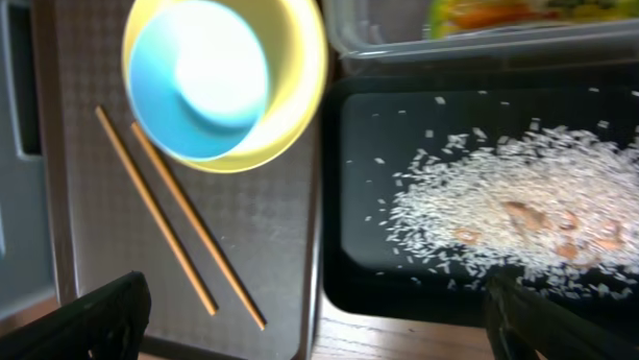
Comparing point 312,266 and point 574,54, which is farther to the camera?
point 312,266

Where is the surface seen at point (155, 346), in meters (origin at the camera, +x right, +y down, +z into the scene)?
(-0.184, 0.188, 0.374)

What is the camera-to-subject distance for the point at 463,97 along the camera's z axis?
26.4 cm

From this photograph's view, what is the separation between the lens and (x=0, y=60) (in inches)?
11.92

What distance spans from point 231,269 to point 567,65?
32.9 cm

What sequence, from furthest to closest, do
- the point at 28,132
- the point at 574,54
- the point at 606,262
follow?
the point at 28,132
the point at 606,262
the point at 574,54

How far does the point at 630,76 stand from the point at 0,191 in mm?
535

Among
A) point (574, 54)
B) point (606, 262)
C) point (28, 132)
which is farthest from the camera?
point (28, 132)

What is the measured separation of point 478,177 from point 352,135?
106mm

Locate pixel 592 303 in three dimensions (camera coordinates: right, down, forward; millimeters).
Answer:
(216, 98, 271)

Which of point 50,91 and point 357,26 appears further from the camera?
point 50,91

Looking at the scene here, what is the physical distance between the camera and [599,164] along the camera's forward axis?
0.25 meters

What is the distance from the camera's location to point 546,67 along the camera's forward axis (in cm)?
24.7

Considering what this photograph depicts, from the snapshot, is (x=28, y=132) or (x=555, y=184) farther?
(x=28, y=132)

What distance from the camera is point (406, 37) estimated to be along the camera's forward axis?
0.855 feet

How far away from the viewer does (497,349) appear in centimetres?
8.9

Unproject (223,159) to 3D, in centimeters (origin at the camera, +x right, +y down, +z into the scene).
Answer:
(-8.8, -1.9, 30.6)

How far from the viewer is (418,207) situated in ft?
0.94

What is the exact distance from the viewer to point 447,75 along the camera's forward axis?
0.26 meters

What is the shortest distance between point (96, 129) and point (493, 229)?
38.5cm

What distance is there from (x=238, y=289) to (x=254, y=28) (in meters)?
0.24

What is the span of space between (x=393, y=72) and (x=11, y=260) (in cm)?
40.9

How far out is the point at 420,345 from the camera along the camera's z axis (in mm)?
314
